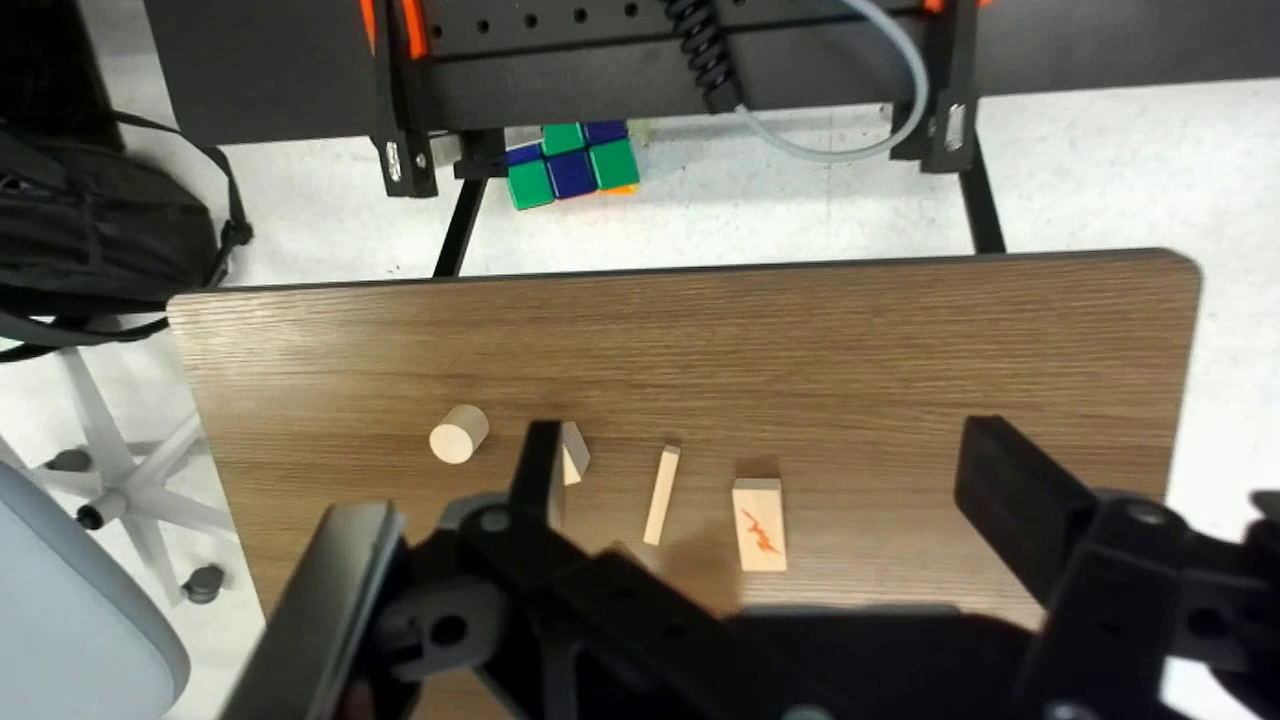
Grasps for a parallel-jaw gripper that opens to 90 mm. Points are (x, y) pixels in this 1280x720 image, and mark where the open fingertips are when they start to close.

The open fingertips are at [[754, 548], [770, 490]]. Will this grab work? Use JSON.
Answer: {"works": false, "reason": "too_narrow"}

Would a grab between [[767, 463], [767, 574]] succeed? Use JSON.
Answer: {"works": true}

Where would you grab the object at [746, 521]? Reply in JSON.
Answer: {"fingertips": [[722, 519], [801, 520]]}

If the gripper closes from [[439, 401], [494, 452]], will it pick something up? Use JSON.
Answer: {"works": true}

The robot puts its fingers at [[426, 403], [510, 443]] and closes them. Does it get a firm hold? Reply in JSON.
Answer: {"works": true}

